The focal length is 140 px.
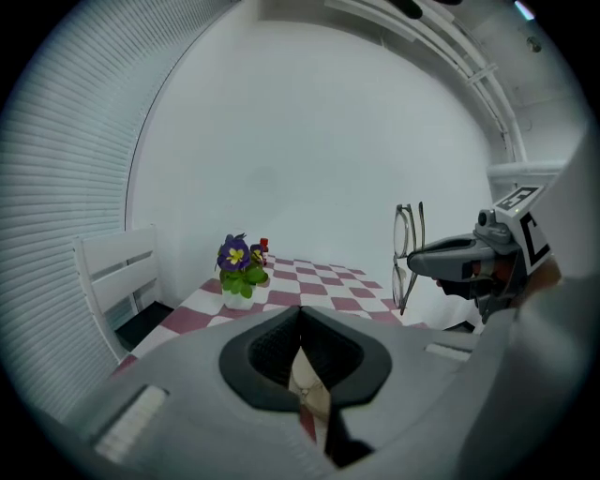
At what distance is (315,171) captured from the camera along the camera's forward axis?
2.053 ft

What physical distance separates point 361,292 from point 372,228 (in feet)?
1.312

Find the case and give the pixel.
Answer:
[307, 382]

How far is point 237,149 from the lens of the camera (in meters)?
0.578

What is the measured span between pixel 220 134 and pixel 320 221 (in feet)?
2.169

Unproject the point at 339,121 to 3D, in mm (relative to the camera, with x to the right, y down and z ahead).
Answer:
(209, -599, 586)

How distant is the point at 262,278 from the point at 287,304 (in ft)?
0.448

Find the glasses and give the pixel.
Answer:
(403, 249)

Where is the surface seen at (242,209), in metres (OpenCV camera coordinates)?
(-0.265, -0.137, 0.633)

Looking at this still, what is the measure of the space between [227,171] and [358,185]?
25.25 inches

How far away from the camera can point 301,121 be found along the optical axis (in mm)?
574

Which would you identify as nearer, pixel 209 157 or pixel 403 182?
pixel 209 157

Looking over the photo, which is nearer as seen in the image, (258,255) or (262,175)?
(258,255)

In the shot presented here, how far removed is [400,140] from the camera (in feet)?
2.040

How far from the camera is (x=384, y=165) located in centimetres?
64.3

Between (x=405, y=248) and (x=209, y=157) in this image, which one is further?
(x=209, y=157)

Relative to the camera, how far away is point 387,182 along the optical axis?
2.167 feet

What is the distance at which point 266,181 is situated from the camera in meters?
0.618

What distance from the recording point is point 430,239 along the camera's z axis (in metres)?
0.750
